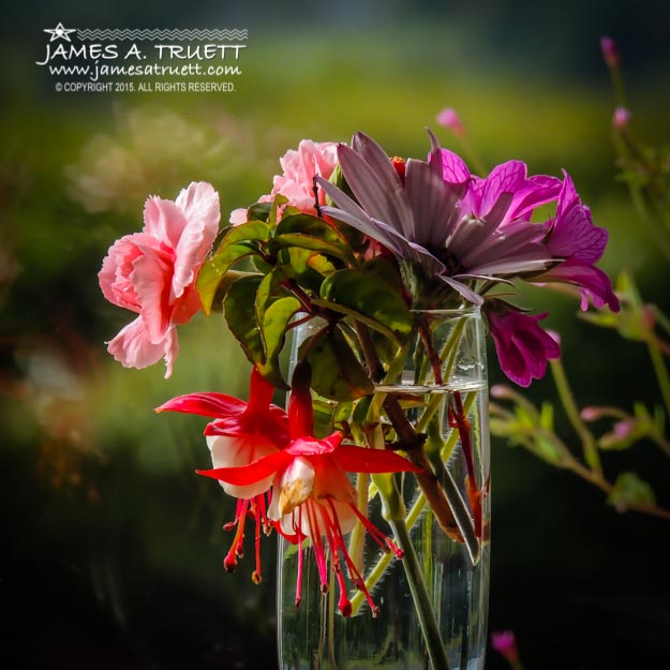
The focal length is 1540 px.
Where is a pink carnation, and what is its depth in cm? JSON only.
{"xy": [160, 273], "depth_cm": 36.6}
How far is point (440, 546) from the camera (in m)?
0.379
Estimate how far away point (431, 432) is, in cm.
37.5
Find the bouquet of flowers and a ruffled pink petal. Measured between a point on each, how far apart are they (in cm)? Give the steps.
Bouquet of flowers: pixel (357, 338), depth ≈ 38.3 cm
Ruffled pink petal: pixel (194, 233), depth ≈ 36.3 cm
Gap in the image plane ≈ 4.6 cm
Depth gap = 38.3 − 36.3 = 2.0 cm
Straight-line distance = √(gap in the image plane² + depth gap²) = √(4.6² + 2.0²) = 5.0 cm
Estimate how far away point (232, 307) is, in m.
0.367
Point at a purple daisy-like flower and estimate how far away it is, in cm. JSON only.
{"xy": [445, 212], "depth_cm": 36.5}
